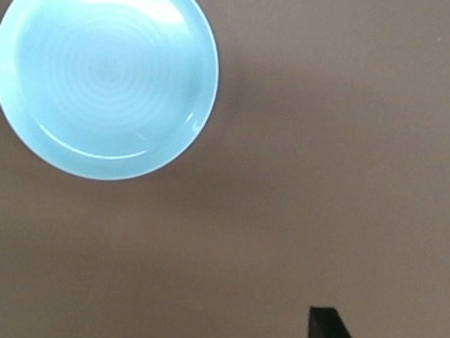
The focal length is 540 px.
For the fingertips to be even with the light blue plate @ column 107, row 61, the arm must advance 303 mm.
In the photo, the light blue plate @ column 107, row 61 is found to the left of the gripper.
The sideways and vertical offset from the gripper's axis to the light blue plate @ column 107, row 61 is 58 mm left and 79 mm up.
